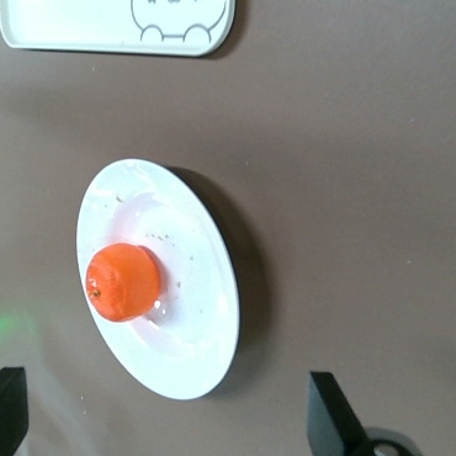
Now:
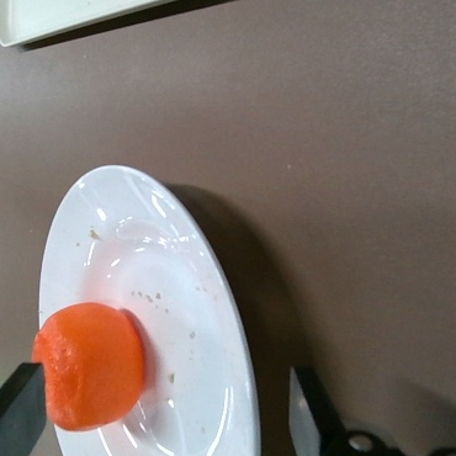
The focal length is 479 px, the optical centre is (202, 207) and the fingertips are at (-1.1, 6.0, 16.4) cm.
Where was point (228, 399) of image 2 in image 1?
[217, 292]
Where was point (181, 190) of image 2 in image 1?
[178, 171]
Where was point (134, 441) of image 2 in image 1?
[154, 326]
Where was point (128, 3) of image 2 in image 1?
[132, 43]
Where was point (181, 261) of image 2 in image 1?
[183, 215]
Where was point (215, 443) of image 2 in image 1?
[209, 319]
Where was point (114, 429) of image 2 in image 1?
[140, 319]
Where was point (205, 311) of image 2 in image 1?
[200, 244]
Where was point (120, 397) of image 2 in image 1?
[147, 298]
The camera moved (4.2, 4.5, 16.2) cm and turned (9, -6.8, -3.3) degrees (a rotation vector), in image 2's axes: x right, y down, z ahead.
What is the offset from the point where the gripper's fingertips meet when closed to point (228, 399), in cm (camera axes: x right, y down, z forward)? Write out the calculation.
Same point in image 1: (217, 292)
Lens distortion: small
Without the rotation = (217, 292) rotated by (-9, 6.8, 3.3) degrees = (269, 376)
Disparity in x = 269 − 228 = 41 px
Pixels from centre = 269 − 202 = 67 px
Depth = (focal length × move right − pixels from centre × move ahead) ÷ disparity = (479 × 4.2 − 67 × 16.2) ÷ 41 = (2011.8 − 1085.4) ÷ 41 = 926.4 ÷ 41 = 22.6 cm
Right of the camera = (x − centre x) × depth ÷ focal length = (228 − 202) × 22.6 ÷ 479 = 1.2 cm
Down from the camera = (y − centre y) × depth ÷ focal length = (399 − 207) × 22.6 ÷ 479 = 9.1 cm
Offset = (right, down, depth) − fingertips = (1.2, 9.1, 22.6) − (-1.1, 6.0, 16.4) = (2.3, 3.1, 6.2) cm
Is that point where the fingertips would close? no
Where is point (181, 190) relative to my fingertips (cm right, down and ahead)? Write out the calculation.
Same point in image 1: (178, 171)
Lens distortion: small
Without the rotation = (178, 171) rotated by (-9, 6.8, 3.3) degrees = (235, 247)
Disparity in y = 247 − 190 = 57 px
Pixels from centre = 247 − 207 = 40 px
Depth = (focal length × move down − pixels from centre × move ahead) ÷ disparity = (479 × 4.5 − 40 × 16.2) ÷ 57 = (2155.5 − 648) ÷ 57 = 1507.5 ÷ 57 = 26.4 cm
Right of the camera = (x − centre x) × depth ÷ focal length = (181 − 202) × 26.4 ÷ 479 = -1.2 cm
Down from the camera = (y − centre y) × depth ÷ focal length = (190 − 207) × 26.4 ÷ 479 = -0.9 cm
Offset = (right, down, depth) − fingertips = (-1.2, -0.9, 26.4) − (-1.1, 6.0, 16.4) = (-0.1, -6.9, 10.0) cm
Is that point where the fingertips would close? no
